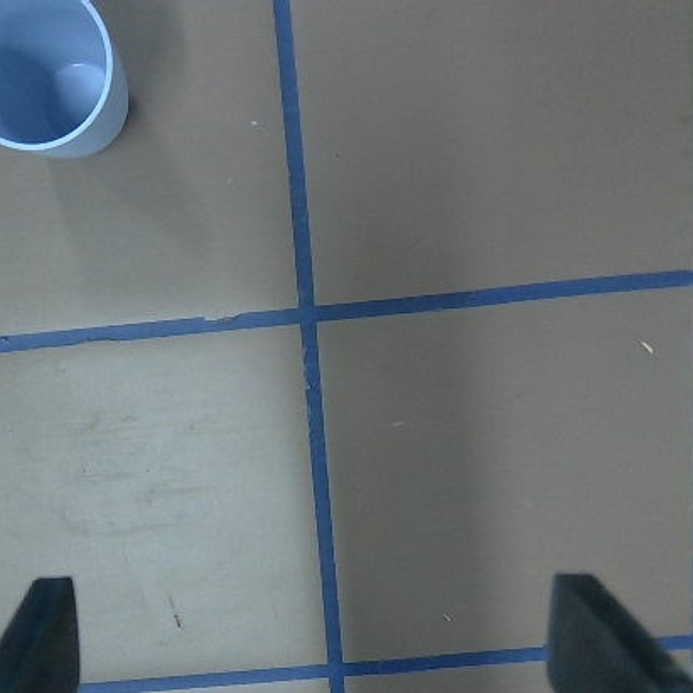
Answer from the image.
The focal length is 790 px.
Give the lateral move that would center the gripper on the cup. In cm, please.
Measured sideways from the fingers, the position of the cup is 14.4 cm left.
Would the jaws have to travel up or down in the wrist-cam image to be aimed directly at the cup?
To point right at the cup, the image-frame shift for the gripper is up.
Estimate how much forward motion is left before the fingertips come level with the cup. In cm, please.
The remaining forward travel before the fingers are even with the cup is 32.3 cm.
